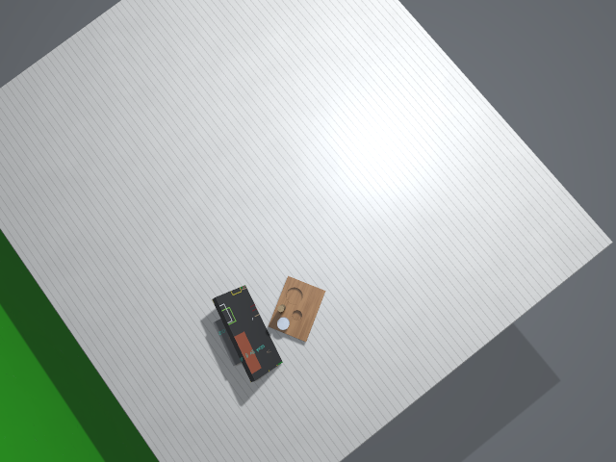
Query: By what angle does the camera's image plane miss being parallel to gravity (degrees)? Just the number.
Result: 83
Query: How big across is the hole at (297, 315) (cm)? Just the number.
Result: 2
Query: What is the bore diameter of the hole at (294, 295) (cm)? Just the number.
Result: 3
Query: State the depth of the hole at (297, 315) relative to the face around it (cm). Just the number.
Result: 1
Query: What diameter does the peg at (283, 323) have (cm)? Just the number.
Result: 2
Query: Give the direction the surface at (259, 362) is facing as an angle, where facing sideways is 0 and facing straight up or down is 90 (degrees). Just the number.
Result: 39
